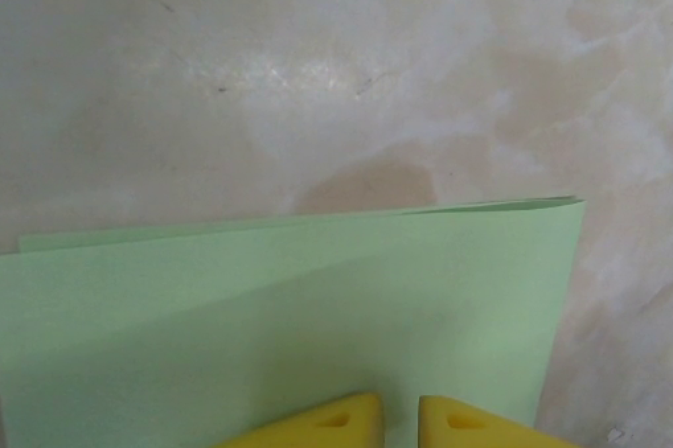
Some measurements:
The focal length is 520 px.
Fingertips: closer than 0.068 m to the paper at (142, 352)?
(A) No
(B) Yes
(B)
